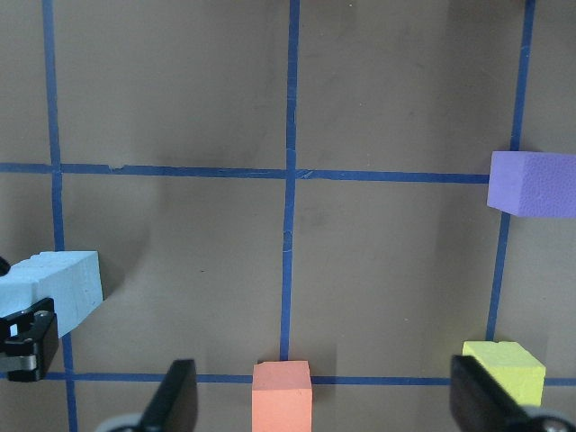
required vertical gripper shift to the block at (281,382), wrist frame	Down: 148 mm
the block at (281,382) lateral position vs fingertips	Left: 22 mm
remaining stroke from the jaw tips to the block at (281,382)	265 mm
